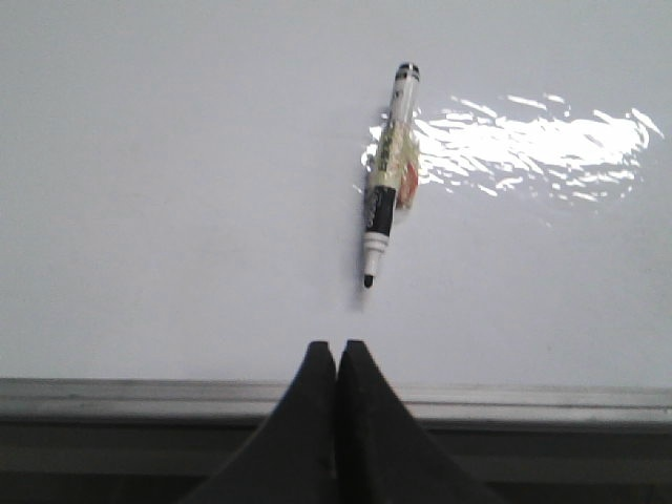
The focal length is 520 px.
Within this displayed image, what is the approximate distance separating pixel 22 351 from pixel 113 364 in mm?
50

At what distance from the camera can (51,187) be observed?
1.034ft

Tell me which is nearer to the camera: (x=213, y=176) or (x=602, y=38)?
(x=213, y=176)

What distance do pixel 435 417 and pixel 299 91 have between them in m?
0.216

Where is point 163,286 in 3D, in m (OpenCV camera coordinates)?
(-0.099, 0.031, 0.297)

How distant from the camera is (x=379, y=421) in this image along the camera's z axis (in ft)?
0.264

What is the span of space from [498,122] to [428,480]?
12.02 inches

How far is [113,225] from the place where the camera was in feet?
1.012

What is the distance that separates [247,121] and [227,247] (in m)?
0.085

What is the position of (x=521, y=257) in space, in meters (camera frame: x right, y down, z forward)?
(0.110, 0.016, 0.308)

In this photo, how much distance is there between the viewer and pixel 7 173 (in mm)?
317

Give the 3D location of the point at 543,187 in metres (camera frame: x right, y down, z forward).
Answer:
(0.128, -0.027, 0.324)

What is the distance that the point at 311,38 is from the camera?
0.356 meters

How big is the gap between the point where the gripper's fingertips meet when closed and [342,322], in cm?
17.8

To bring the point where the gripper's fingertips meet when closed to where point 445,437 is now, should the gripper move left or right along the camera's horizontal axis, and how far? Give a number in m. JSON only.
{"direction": "right", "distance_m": 0.060}

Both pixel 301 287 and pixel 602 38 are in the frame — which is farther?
pixel 602 38

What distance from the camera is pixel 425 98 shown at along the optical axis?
34.3cm

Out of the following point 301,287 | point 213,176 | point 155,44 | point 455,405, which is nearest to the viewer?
point 455,405

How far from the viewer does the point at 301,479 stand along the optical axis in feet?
0.213

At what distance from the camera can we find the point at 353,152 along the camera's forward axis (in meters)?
0.328

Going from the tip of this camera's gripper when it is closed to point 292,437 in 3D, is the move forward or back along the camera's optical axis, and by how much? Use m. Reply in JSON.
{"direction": "back", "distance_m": 0.041}

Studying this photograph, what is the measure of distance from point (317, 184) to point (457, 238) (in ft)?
0.300

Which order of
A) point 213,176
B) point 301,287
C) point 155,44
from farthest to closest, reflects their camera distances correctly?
1. point 155,44
2. point 213,176
3. point 301,287

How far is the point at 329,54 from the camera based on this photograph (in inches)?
13.87

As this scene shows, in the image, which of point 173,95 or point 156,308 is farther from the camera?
point 173,95

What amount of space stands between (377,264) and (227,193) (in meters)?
0.103

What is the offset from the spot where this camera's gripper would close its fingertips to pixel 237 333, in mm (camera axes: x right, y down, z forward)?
(-55, 24, 174)
